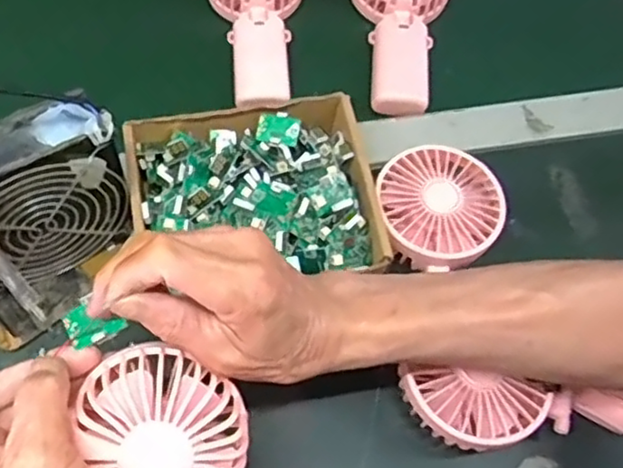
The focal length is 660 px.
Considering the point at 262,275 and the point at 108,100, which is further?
the point at 108,100

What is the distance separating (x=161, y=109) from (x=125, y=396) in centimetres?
32.5

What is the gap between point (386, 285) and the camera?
36.9cm

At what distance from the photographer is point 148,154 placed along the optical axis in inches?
18.01

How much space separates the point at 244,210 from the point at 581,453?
0.261 m

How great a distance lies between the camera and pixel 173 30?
0.543 meters

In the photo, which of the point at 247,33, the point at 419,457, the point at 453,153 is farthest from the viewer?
the point at 247,33

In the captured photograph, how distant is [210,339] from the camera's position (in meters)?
0.306

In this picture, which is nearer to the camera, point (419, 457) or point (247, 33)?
point (419, 457)

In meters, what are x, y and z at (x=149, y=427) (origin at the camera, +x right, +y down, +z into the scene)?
(-0.074, 0.088, 0.296)

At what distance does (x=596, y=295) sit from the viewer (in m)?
0.362

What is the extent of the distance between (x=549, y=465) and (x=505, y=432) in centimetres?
5.2

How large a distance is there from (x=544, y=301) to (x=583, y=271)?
3.2cm

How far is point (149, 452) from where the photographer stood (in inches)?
11.74

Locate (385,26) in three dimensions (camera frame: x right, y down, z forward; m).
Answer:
(0.061, -0.175, 0.561)

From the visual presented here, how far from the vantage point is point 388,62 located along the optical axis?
0.555 meters

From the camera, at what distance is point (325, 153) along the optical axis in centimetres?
47.5

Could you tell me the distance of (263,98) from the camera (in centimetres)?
52.9

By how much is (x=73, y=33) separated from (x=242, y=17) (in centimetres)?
14.3

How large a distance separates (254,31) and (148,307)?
1.075ft

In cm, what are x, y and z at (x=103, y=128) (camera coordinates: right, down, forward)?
(-11.9, -6.1, 36.7)

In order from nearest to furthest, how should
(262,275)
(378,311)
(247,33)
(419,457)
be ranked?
(262,275), (378,311), (419,457), (247,33)
